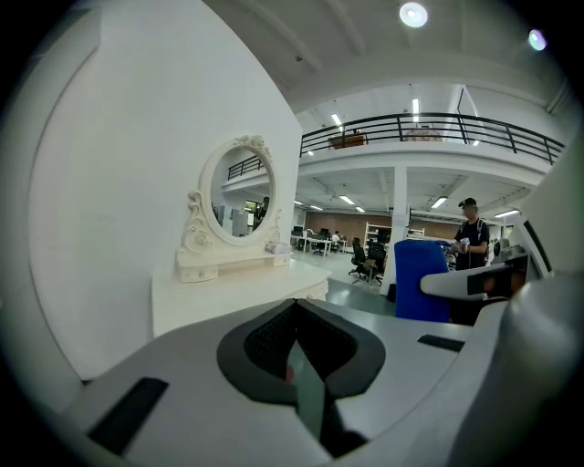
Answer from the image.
what depth is the spot at column 305, row 104 at
Answer: About 3.10 metres.
what depth is the spot at column 191, row 174 at
Answer: About 0.53 metres.
what depth is the spot at column 401, row 196 at
Answer: About 1.86 metres.
